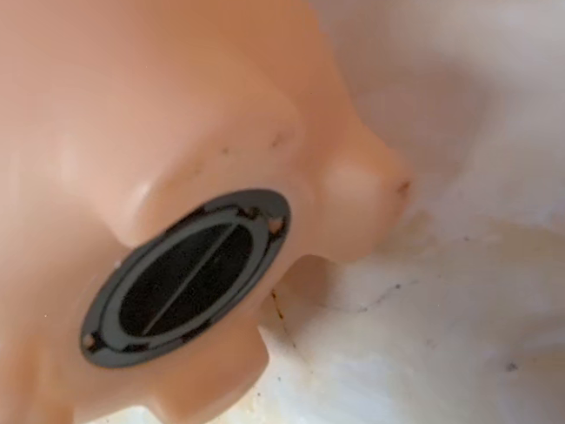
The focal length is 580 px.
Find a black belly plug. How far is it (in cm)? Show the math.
Pixel: (184, 277)
Opposite edges: (81, 350), (289, 211)
Apparent size = √((289 - 81)² + (350 - 211)²) = 250 px
Actual size ≈ 4.3 cm
Distance = focal length × actual size / apparent size = 580 × 4.3 / 250 = 10.0 cm
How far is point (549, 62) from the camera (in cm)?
12.1
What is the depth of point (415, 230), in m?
0.135
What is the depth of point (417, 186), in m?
0.136
